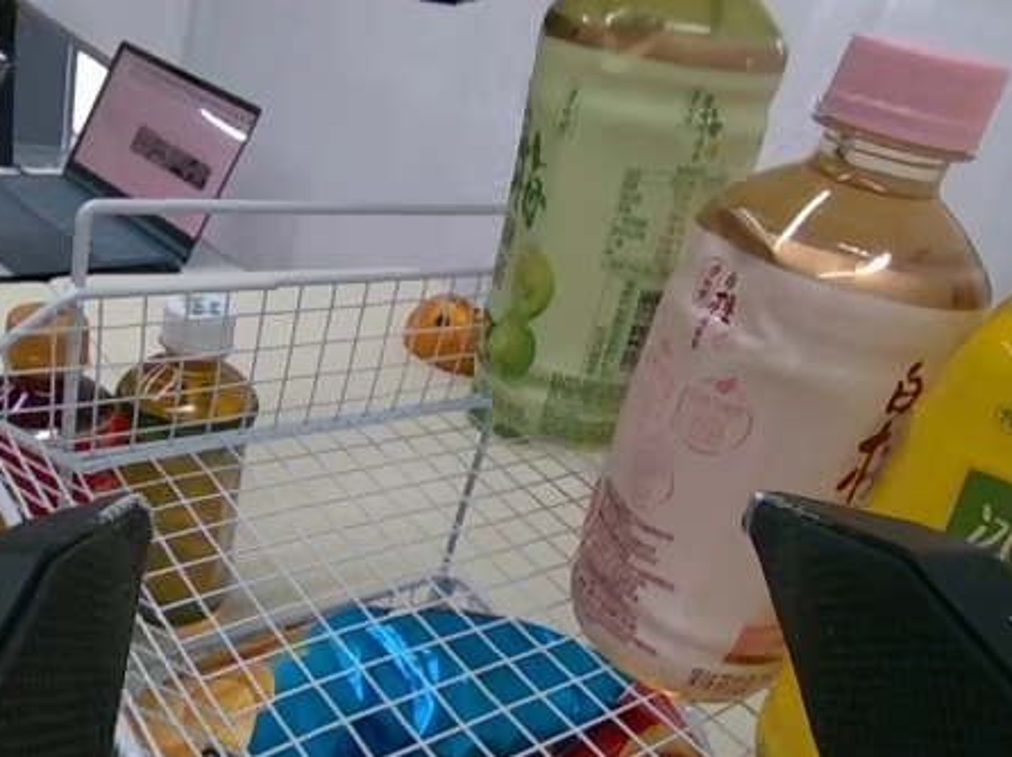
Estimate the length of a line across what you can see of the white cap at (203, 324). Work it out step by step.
Real size ≈ 2.9 cm
Endpoints: (162, 324), (234, 324)
Size in the image = 234 − 162 = 72 px
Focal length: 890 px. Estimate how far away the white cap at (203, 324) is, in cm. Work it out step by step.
Depth = focal length × real size / size in the image = 890 × 2.9 / 72 = 35.8 cm
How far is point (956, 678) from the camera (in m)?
0.068
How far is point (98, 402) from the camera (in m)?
0.337
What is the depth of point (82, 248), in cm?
23.9
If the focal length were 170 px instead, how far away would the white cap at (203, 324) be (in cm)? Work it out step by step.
Depth = focal length × real size / size in the image = 170 × 2.9 / 72 = 6.8 cm
